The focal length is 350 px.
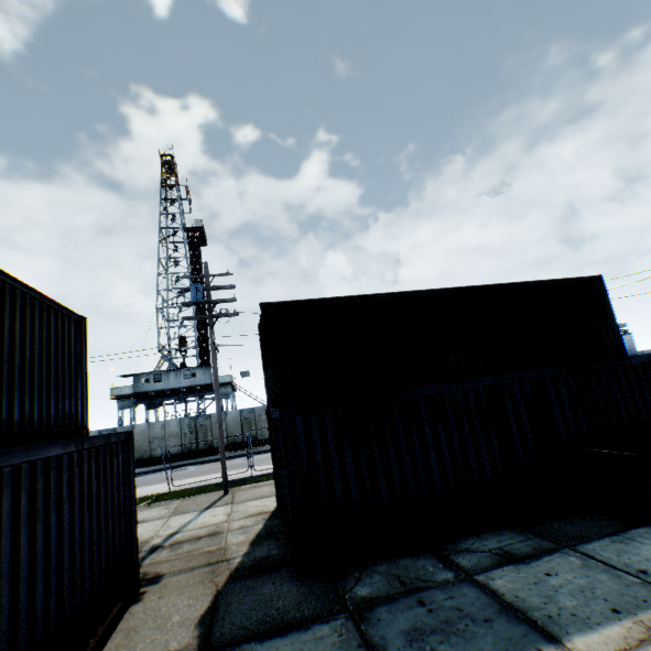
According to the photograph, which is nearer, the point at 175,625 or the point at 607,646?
the point at 607,646

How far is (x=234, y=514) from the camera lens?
10733 mm

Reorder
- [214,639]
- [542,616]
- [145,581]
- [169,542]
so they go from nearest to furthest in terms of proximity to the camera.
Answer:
[542,616], [214,639], [145,581], [169,542]

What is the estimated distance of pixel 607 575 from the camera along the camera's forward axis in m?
5.02

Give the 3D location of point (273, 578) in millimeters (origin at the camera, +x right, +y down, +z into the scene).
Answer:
(-953, 4662, 6298)

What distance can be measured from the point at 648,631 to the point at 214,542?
26.8 feet

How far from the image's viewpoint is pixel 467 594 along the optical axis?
5.03 meters

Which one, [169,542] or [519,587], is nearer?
[519,587]

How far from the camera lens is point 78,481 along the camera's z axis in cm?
488

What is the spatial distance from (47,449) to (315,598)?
4458 millimetres

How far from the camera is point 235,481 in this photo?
1672 centimetres

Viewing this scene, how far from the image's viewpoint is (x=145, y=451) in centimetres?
2808

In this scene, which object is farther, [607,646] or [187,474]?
[187,474]

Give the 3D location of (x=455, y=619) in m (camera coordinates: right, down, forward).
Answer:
(1.69, 3.86, 4.52)

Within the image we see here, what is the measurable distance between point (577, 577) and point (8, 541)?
23.4 ft

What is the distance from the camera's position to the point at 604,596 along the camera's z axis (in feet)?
15.0

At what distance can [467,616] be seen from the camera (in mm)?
4550

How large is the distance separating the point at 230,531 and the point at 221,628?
4469mm

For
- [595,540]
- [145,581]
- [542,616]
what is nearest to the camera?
[542,616]

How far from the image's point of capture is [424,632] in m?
4.35

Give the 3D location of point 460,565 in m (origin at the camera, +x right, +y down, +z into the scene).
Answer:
(2.27, 4.07, 5.85)

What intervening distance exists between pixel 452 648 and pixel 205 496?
40.0 ft

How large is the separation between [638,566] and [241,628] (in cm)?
584
